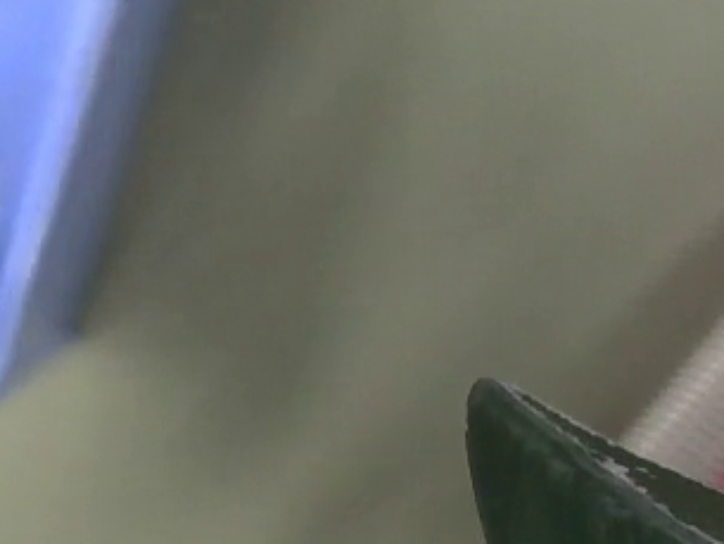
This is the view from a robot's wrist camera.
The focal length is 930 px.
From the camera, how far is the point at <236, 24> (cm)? 20.1 cm or so.
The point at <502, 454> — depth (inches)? It's roughly 5.4 in from the lens.
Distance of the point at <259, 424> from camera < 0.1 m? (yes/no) No
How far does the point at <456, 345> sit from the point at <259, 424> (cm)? Around 4.6 cm, point to point.
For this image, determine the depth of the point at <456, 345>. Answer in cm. Close to 20.6 cm.
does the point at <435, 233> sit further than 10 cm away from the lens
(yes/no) Yes
